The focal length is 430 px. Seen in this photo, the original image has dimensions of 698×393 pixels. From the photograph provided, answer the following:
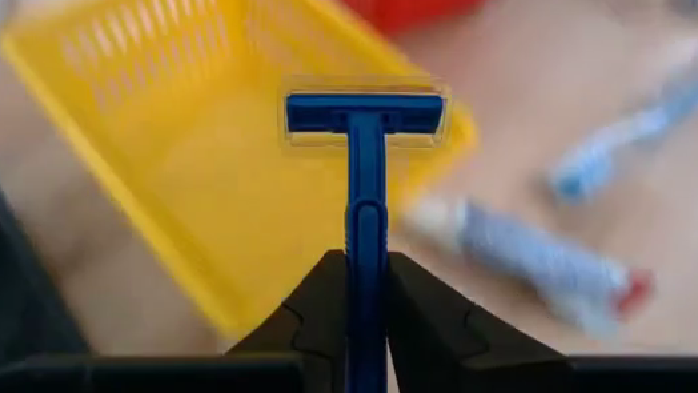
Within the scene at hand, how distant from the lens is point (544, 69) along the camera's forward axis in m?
0.264

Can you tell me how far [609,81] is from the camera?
0.266m

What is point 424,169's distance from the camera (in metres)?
0.163

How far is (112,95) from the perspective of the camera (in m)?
0.202

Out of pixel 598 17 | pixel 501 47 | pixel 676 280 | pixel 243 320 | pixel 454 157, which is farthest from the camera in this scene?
pixel 598 17

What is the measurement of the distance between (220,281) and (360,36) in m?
0.119

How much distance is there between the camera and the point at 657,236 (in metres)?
0.221

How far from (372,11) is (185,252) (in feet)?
0.477

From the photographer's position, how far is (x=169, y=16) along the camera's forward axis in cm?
19.8

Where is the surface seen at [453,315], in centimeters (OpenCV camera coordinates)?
(1.7, 1.9, 7.1)

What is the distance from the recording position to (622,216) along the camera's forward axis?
0.734 feet

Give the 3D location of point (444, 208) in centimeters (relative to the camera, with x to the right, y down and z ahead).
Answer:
(4.2, 0.5, 19.5)

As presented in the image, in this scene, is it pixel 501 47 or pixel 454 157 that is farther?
pixel 501 47

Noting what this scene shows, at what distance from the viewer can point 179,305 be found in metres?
0.176

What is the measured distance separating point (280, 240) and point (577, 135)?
174mm

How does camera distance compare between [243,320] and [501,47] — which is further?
[501,47]

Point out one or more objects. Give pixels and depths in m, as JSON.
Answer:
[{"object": "blue T-shaped razor", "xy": [362, 115], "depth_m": 0.105}, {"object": "yellow basket", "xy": [164, 168], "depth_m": 0.200}]

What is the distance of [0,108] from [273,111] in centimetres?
13.8
